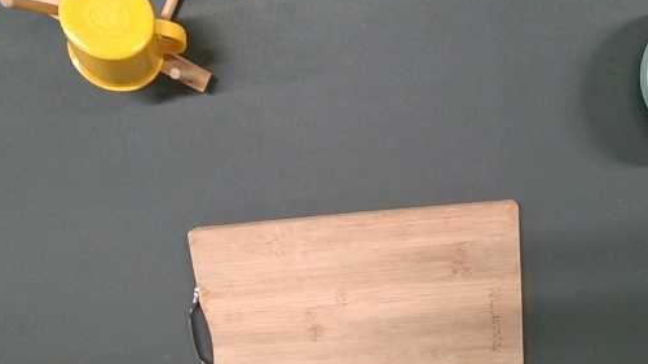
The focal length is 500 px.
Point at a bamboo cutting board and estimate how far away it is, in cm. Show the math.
Position in the image: (356, 321)
Endpoints: (211, 335), (520, 310)
Size in the image = sqrt((520 - 211)**2 + (335 - 310)**2) = 310 px
Actual size ~ 32.6 cm
Depth = focal length * actual size / size in the image = 500 * 32.6 / 310 = 52.6 cm
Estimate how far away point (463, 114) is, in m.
0.478
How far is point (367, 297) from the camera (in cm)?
51.5
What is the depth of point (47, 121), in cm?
50.6
